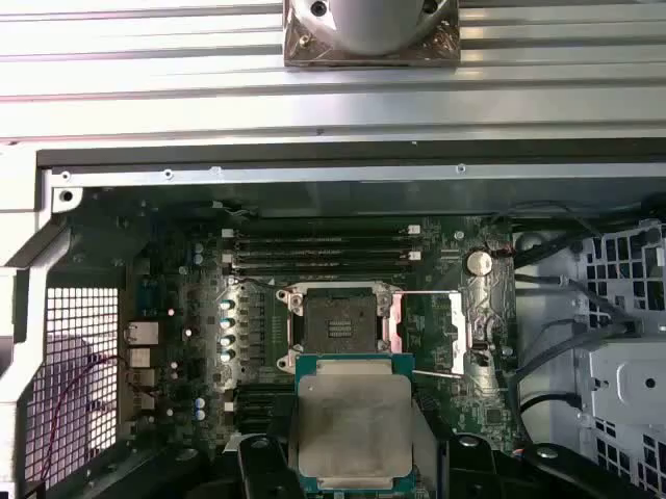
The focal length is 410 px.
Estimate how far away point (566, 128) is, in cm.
36.5
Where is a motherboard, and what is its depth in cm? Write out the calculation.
Position in the image: (219, 283)
Endpoints: (159, 334), (514, 334)
Apparent size = 514 - 159 = 355 px
Real size ≈ 28.2 cm
Depth = focal length * real size / apparent size = 410 * 28.2 / 355 = 32.6 cm
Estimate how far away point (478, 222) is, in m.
0.340
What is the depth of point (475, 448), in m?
0.110
